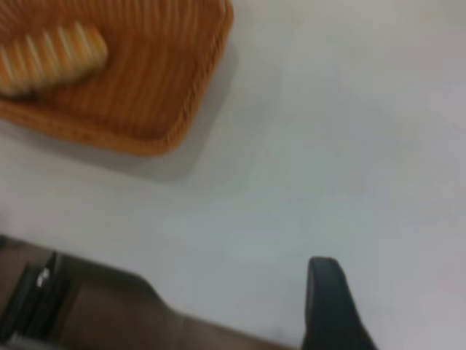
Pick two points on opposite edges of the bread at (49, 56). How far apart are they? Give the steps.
Physical size ~ 6.2 cm
Edges: (42, 31), (58, 84)
Apparent size = sqrt((58 - 42)**2 + (84 - 31)**2) = 55 px
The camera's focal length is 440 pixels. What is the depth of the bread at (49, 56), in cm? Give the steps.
Distance from the camera = focal length * physical size / apparent size = 440 * 6.2 / 55 = 49.6 cm
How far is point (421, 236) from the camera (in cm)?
49.7
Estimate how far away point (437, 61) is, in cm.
55.2
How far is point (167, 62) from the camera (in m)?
0.550
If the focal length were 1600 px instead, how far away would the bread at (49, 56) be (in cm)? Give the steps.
Distance from the camera = focal length * physical size / apparent size = 1600 * 6.2 / 55 = 180.4 cm
